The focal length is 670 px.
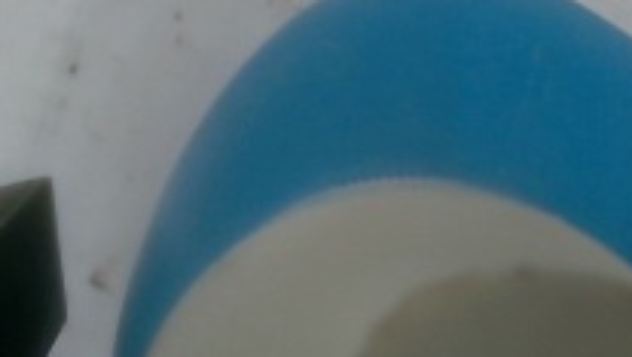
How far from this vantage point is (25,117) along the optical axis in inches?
8.98

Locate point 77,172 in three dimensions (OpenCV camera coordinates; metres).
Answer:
(-0.085, -0.002, 0.228)

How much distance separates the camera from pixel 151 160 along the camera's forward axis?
22.6cm

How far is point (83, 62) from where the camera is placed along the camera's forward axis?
8.84 inches

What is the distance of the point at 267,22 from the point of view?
219 millimetres

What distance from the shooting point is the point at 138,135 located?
22.6 centimetres

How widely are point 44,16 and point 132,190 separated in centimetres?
6.8

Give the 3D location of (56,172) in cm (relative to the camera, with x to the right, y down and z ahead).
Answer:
(-9.3, -0.2, 22.9)

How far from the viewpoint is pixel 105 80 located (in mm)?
225

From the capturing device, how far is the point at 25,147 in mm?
229

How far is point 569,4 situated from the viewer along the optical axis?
0.692 ft

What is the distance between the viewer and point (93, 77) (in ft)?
0.738

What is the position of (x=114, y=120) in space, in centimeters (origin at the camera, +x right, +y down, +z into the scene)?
(-7.0, -2.0, 22.6)

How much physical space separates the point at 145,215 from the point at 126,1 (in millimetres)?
74
